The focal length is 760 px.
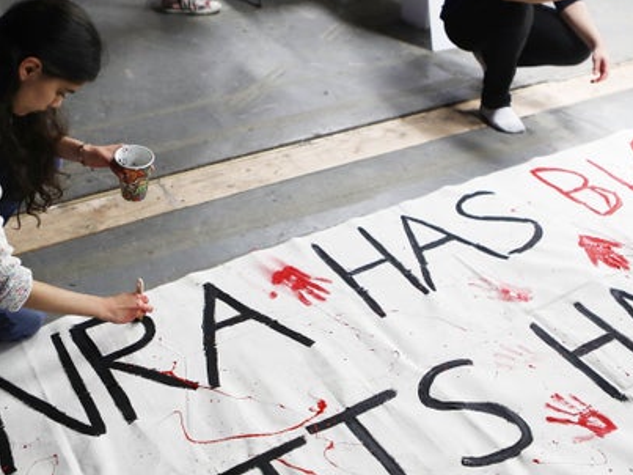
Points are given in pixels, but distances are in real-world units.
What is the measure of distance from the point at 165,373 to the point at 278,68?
177 centimetres

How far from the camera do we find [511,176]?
2612mm

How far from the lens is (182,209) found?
93.7 inches

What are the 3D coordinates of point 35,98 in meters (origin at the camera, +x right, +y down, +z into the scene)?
(-0.52, -0.26, 1.42)

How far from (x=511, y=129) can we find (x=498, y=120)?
0.06 metres

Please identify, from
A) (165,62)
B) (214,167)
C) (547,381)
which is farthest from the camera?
(165,62)

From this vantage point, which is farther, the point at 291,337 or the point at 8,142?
the point at 291,337

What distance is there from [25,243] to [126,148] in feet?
1.56

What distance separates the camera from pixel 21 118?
1598 millimetres

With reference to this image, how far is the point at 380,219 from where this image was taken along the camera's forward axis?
2.36 meters

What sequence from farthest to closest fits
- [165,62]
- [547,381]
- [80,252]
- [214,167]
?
[165,62] > [214,167] > [80,252] > [547,381]

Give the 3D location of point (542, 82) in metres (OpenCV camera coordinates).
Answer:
(0.99, -0.67, 3.29)

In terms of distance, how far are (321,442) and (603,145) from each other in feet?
5.79

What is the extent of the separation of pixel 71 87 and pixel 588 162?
1.93 meters

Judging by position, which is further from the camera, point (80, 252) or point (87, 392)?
point (80, 252)

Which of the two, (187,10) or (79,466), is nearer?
(79,466)

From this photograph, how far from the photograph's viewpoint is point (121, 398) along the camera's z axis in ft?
5.68

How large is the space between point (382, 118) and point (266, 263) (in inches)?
40.4

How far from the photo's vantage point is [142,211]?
2353 millimetres

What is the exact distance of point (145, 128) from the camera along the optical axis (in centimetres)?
275

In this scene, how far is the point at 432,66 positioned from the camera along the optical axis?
11.0ft

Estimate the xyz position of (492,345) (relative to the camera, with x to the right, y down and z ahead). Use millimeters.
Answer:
(452, 276, 1939)

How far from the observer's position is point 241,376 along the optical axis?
5.92 feet
